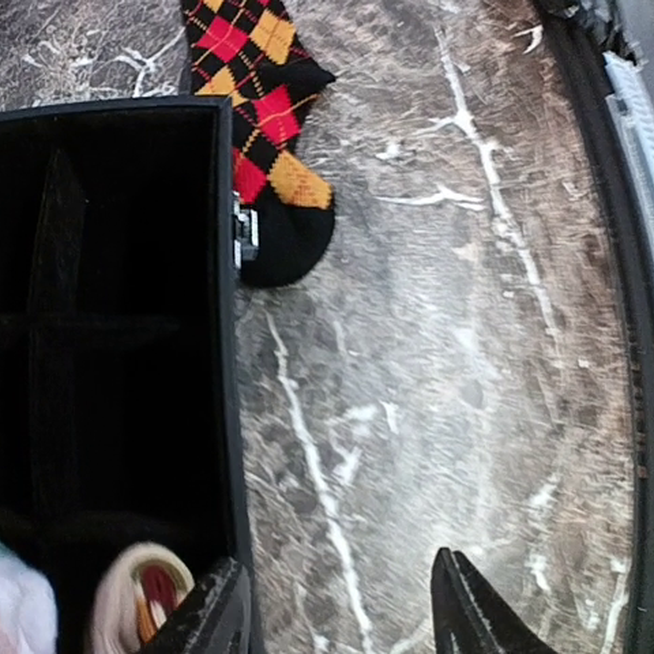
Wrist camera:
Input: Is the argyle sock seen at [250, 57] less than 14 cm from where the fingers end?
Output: no
